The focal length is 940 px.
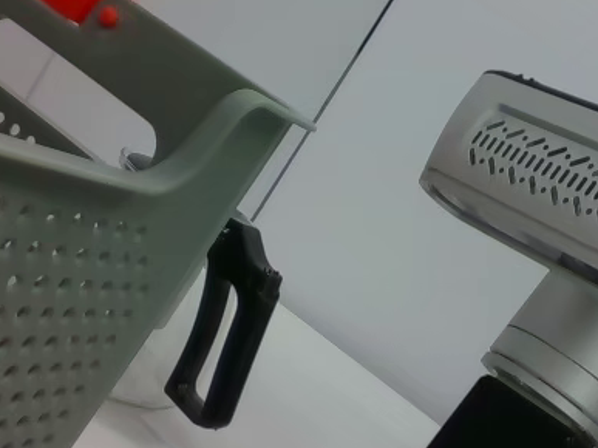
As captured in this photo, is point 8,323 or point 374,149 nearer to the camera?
point 8,323

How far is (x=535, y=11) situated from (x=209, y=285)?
490mm

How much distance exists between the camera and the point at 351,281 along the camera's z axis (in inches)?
36.36

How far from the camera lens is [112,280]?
0.946 feet

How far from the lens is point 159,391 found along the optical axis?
54.7cm

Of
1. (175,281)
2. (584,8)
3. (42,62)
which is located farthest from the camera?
(584,8)

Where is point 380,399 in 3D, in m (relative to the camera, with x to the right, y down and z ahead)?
(0.073, 0.157, 0.832)

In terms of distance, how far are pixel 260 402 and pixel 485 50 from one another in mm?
415

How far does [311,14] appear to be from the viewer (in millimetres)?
795

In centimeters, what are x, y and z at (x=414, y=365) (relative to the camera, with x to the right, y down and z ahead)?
(11.1, 13.6, 89.7)

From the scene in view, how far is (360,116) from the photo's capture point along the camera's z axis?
921 mm

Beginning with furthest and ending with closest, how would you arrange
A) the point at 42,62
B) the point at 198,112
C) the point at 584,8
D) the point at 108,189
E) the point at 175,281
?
the point at 584,8 > the point at 42,62 > the point at 198,112 > the point at 175,281 > the point at 108,189

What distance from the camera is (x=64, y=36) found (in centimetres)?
40.8

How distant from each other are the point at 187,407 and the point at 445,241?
1.432 feet

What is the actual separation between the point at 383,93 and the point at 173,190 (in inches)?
26.23

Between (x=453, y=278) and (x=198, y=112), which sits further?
(x=453, y=278)

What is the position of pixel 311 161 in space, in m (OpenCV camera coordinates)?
(0.012, -0.063, 0.942)

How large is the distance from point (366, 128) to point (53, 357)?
660mm

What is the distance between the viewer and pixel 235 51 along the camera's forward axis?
0.737 m

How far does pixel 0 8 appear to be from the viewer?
41.9 centimetres

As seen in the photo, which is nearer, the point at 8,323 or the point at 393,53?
the point at 8,323

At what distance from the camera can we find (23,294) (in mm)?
257

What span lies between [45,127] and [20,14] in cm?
5.2
